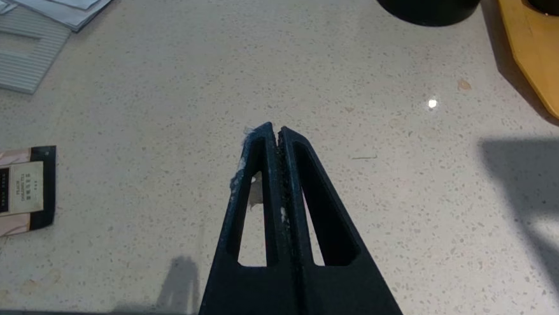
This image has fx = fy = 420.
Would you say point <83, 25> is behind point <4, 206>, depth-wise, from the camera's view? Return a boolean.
true
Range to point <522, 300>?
Point <522, 300> sits 35.2 centimeters from the camera.
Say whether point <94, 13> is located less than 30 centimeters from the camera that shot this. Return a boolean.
false
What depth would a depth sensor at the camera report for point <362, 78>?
Point <362, 78> sits 46.2 centimeters from the camera.
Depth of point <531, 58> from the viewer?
The depth of point <531, 58> is 45.7 centimeters.
